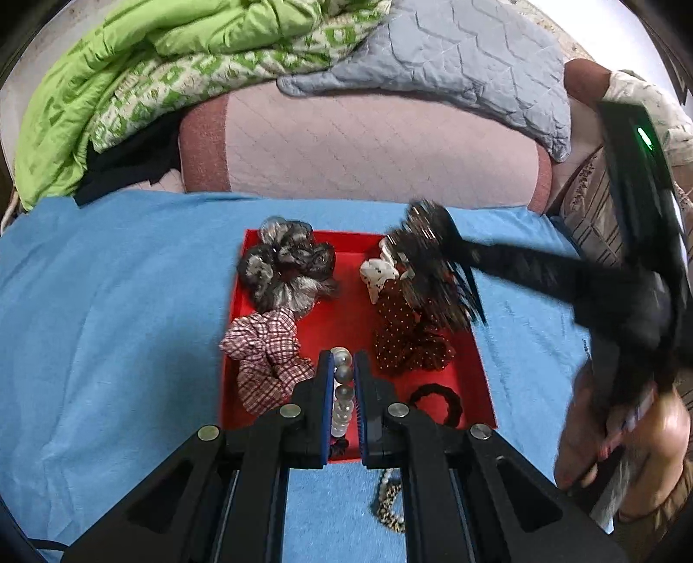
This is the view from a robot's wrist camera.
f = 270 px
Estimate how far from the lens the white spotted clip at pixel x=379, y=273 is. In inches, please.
10.9
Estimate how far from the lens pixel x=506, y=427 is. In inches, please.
8.8
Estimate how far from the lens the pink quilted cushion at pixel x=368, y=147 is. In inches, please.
14.8
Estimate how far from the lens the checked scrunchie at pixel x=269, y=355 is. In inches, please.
8.1
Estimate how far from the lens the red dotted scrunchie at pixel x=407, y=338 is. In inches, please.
9.6
